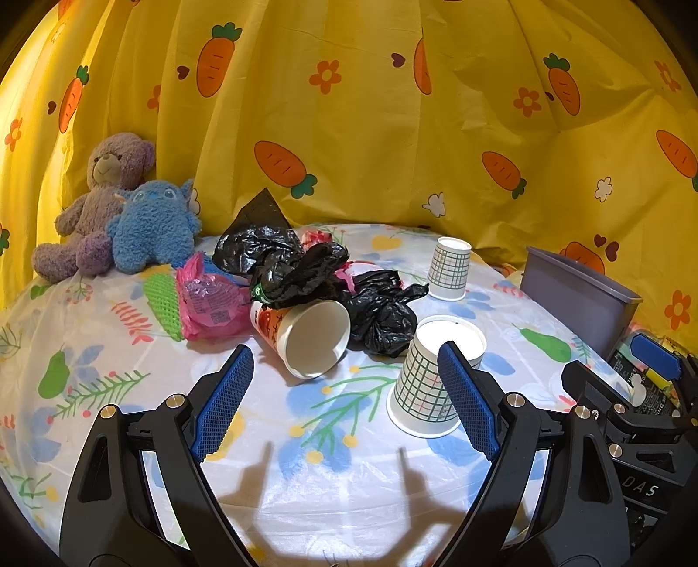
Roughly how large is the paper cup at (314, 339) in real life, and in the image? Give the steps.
Actual size ~ 7.5 cm
Edges: (265, 340), (348, 339)
Size in the image = sqrt((348 - 265)**2 + (340 - 339)**2) = 83 px
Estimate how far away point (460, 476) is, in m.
0.135
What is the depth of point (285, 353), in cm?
19.3
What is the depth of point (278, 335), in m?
0.200
